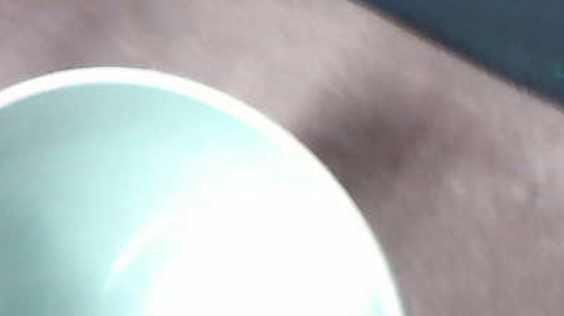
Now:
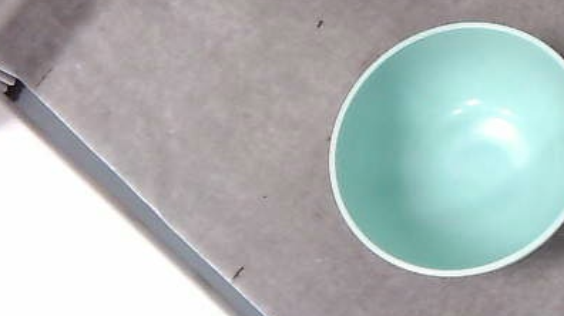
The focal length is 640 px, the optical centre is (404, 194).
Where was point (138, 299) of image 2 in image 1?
out of view
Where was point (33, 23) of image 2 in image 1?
out of view
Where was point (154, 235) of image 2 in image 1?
out of view
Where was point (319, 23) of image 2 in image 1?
hidden
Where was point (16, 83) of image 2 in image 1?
out of view
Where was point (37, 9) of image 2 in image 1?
out of view
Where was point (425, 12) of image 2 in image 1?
hidden
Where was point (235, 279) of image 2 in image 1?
out of view
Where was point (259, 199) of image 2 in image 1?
out of view
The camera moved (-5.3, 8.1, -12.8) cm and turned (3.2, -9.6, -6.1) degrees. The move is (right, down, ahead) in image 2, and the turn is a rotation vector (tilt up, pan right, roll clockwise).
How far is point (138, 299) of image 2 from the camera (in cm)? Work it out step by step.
Match in image 1: out of view, so can't triangulate
Depth by eye: about 37.8 cm
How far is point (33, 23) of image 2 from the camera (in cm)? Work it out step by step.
Match in image 1: out of view, so can't triangulate
Depth by eye: about 47.3 cm
